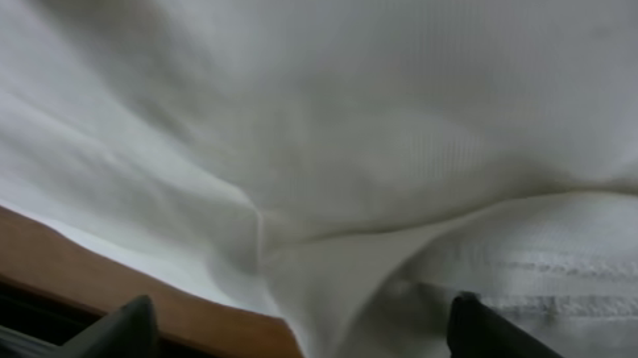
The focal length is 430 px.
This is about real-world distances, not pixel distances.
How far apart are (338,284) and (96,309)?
160 millimetres

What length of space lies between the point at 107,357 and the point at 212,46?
56 mm

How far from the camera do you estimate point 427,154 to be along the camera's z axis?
0.079 meters

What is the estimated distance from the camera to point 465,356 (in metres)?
0.088

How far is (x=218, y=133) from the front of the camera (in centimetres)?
8.9

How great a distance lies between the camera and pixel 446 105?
0.072m

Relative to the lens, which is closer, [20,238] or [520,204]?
[520,204]

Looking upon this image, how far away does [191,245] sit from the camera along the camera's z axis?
0.119 m

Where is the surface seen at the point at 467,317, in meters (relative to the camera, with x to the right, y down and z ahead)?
(0.030, 0.028, 0.088)

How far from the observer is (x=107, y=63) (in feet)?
0.273

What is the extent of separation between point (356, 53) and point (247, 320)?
0.412 feet

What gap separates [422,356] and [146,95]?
0.088 metres

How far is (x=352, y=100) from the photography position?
0.076 metres

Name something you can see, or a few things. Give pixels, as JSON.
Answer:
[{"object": "stitched hem", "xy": [580, 274]}]

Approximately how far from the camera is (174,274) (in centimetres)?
12.8

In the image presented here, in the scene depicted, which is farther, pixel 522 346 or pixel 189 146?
pixel 189 146

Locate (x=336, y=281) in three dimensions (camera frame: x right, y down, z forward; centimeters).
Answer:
(0.4, 2.3, 9.8)
